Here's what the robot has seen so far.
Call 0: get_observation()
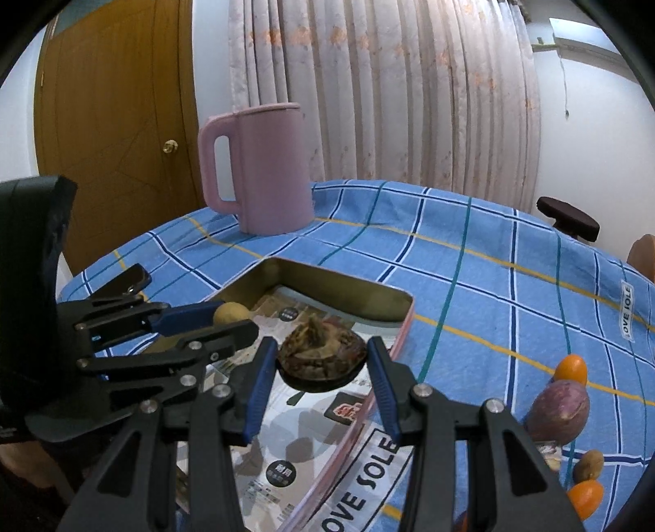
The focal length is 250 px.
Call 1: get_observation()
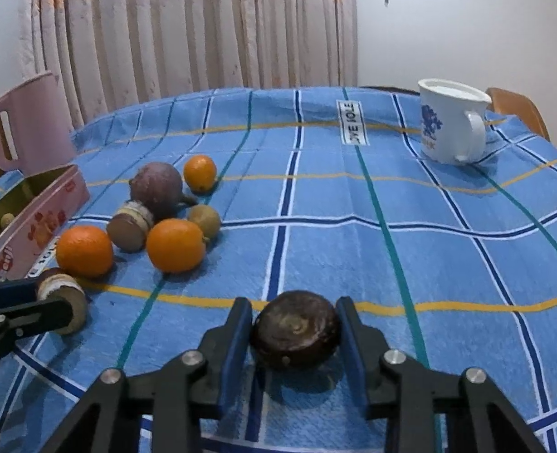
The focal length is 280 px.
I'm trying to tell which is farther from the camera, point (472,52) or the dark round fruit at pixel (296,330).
Point (472,52), by depth.
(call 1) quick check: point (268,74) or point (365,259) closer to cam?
Point (365,259) is closer.
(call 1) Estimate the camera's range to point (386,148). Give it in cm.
I'd say 33.8 cm.
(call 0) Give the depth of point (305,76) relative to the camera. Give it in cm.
About 75.4 cm from the camera.
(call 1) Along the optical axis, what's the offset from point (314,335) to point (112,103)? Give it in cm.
Around 88.8 cm deeper.
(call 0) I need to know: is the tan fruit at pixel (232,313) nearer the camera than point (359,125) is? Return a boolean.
true
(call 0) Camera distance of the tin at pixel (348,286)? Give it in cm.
Approximately 21.3 cm.
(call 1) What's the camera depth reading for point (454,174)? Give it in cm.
27.3 cm.
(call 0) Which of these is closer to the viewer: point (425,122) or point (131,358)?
Closer: point (131,358)
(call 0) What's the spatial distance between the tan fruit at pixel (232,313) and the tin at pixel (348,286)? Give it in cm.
approx 10.1 cm
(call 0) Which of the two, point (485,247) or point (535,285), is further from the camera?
That would be point (485,247).
